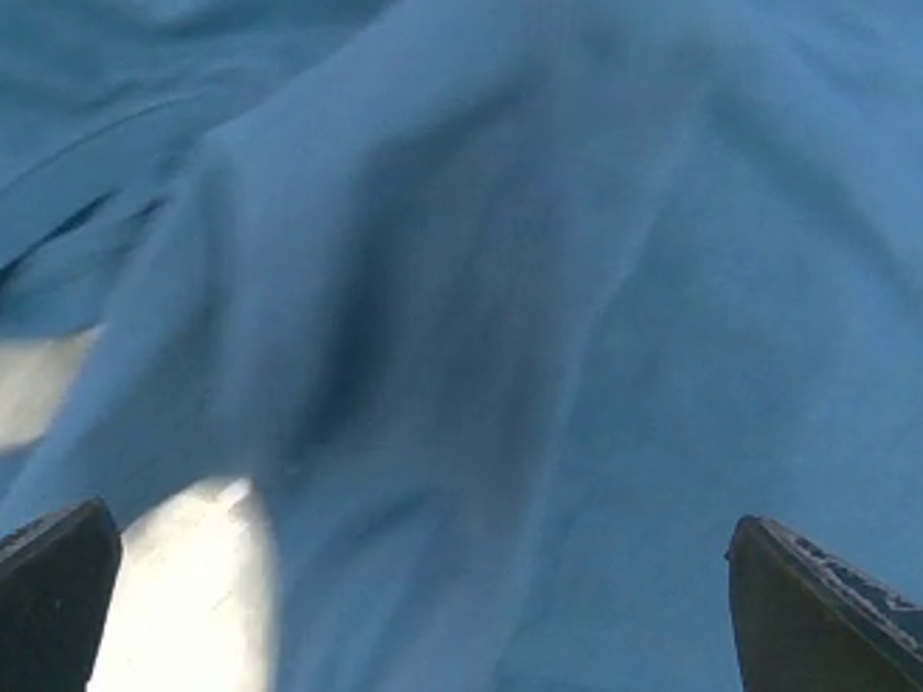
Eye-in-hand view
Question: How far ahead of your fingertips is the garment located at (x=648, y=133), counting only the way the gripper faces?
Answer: The garment: 10.3 cm.

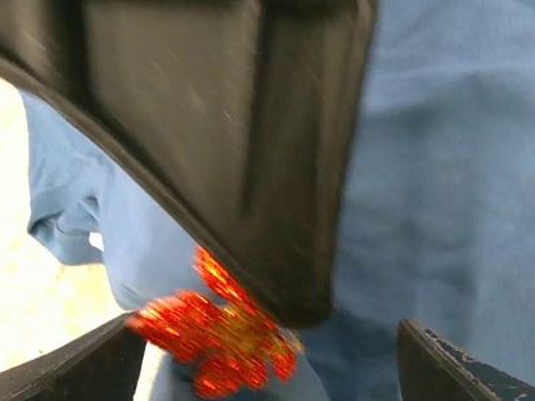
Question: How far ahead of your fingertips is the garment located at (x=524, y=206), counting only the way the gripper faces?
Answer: The garment: 9.9 cm.

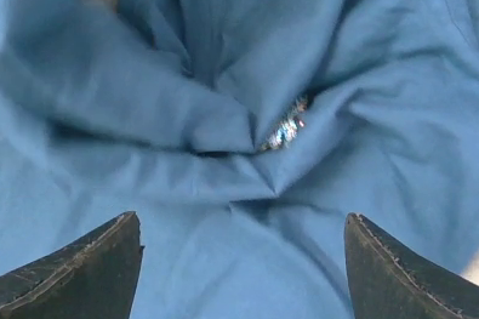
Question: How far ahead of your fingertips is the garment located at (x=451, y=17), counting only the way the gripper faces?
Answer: The garment: 12.3 cm.

